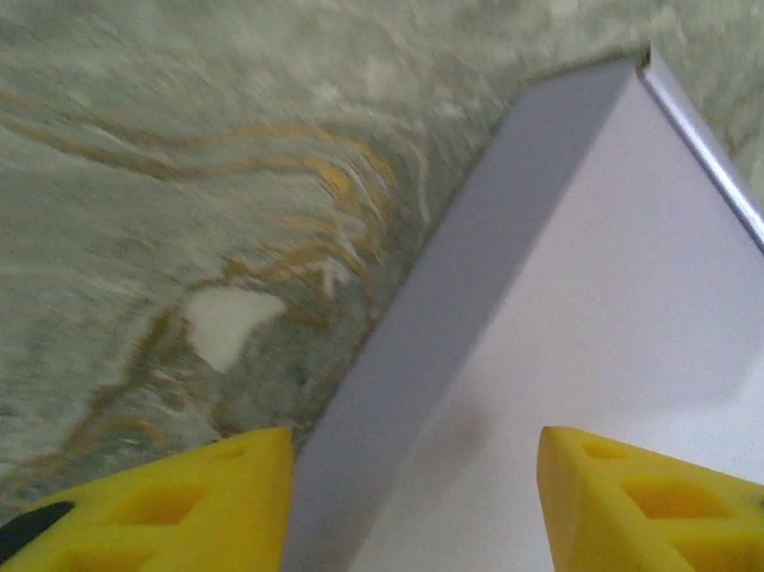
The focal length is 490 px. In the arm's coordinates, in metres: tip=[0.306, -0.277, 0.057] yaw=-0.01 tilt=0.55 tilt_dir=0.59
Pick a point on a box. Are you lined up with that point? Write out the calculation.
Box: pixel (604, 286)
Spot straight below the gripper: (397, 439)
Offset right in the image ≈ 0.049 m
Offset up in the image ≈ 0.028 m
Image right, in the arm's axes = (cos(yaw), sin(yaw)) = (cos(-0.01), sin(-0.01)) = (1.000, -0.010)
Image up, in the arm's axes = (-sin(yaw), cos(yaw)) = (0.010, 1.000)
Move = offset right × image right + offset up × image up = 0.049 × (1.000, -0.010) + 0.028 × (0.010, 1.000) = (0.049, 0.028) m
New position = tip + move = (0.306, -0.277) + (0.049, 0.028) = (0.355, -0.249) m
Distance to move = √(0.049² + 0.028²) = 0.056 m
Lined up (within 0.02 m)? 0.056 ≥ 0.02, so no
